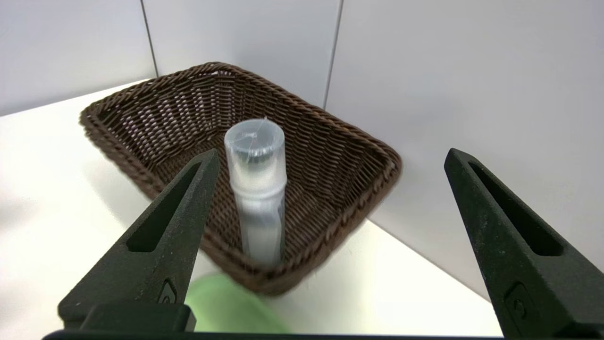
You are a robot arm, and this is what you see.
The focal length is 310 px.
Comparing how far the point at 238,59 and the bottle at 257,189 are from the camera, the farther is the point at 238,59.
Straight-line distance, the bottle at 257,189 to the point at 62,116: 17 in.
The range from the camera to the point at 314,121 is 13 in.
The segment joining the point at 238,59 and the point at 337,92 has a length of 7 in.
